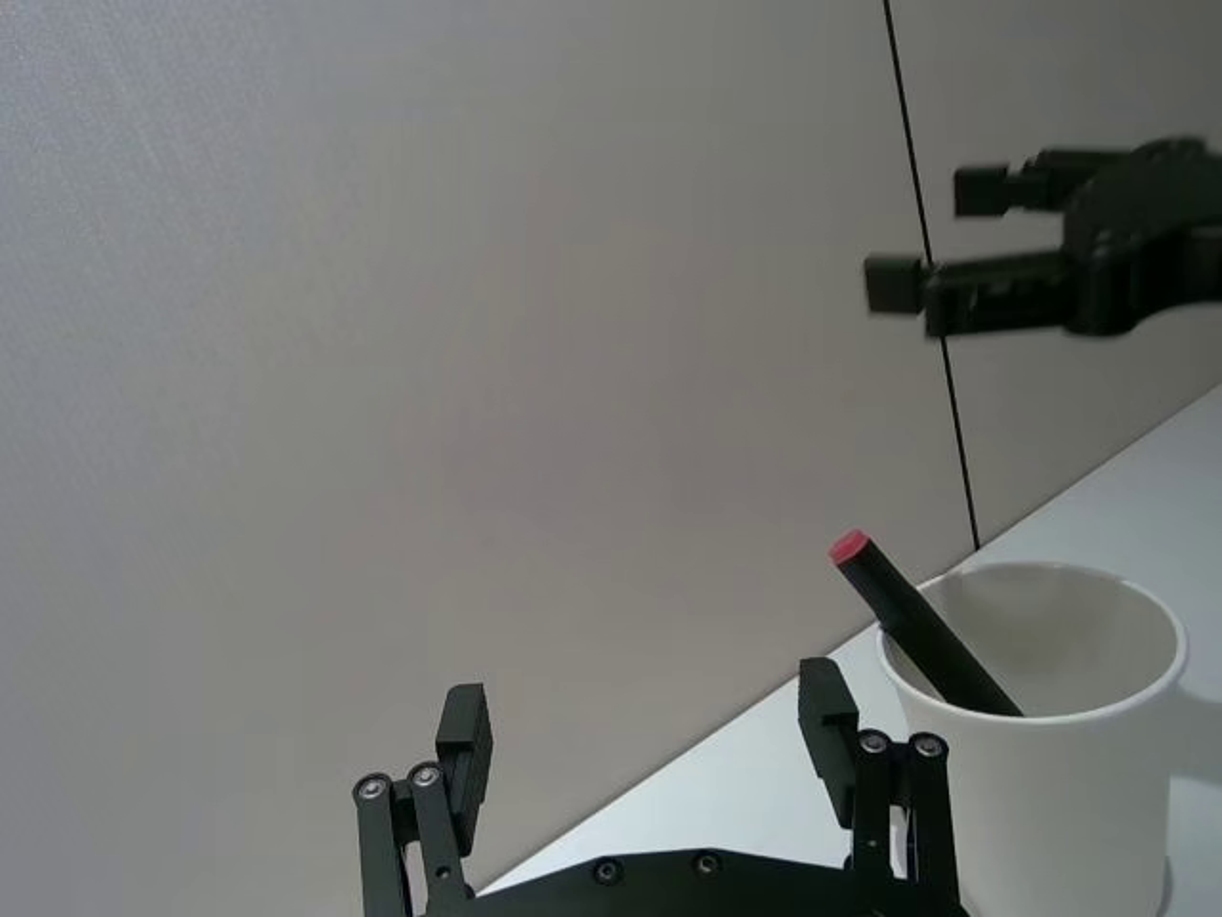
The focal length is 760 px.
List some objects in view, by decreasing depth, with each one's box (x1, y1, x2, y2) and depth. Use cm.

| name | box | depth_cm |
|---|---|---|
| black marker | [829, 529, 1022, 716] | 25.7 |
| white cup | [878, 564, 1188, 917] | 22.0 |

